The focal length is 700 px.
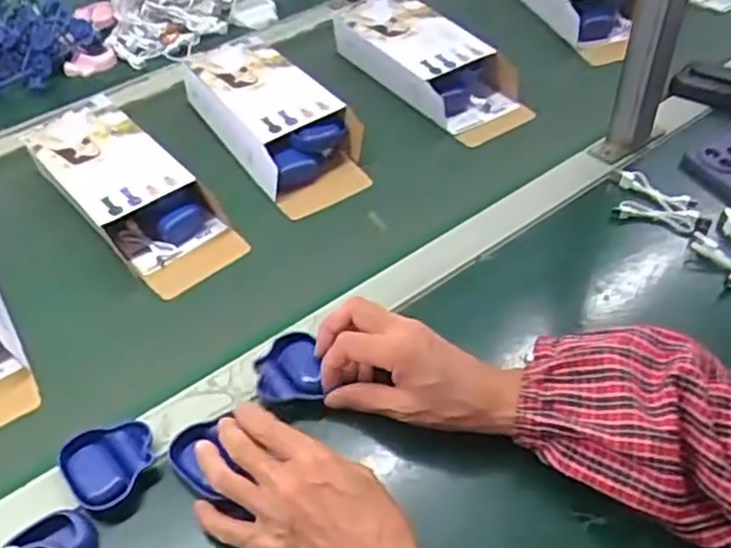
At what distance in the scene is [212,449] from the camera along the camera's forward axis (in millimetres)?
460

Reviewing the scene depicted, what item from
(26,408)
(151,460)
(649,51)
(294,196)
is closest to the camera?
(151,460)

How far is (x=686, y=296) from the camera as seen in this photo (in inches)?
22.75

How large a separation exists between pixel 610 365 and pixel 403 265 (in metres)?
0.202

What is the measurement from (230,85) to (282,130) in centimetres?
10.7

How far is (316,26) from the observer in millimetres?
868

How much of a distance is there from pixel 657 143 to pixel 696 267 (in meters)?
0.152

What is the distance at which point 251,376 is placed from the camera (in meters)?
0.523

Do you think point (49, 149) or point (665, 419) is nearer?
point (665, 419)

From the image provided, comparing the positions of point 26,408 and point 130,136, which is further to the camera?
point 130,136

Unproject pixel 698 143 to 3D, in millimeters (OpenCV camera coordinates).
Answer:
(309, -122, 661)

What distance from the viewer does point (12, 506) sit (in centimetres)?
46.1

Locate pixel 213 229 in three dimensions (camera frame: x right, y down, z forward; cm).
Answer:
(-14.5, -4.2, 65.5)

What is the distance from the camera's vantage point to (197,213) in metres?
0.631

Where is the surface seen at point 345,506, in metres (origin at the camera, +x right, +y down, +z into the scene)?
(-0.012, 0.134, 0.404)

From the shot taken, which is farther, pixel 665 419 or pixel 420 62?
pixel 420 62

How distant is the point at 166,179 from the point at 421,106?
0.286 meters

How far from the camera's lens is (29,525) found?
0.454 meters

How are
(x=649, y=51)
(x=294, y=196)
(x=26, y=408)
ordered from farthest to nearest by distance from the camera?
(x=294, y=196), (x=649, y=51), (x=26, y=408)

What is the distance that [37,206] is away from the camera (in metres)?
0.687

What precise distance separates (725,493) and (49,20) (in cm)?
87.9

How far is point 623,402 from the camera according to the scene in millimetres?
430

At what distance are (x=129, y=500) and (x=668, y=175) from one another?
0.523 metres
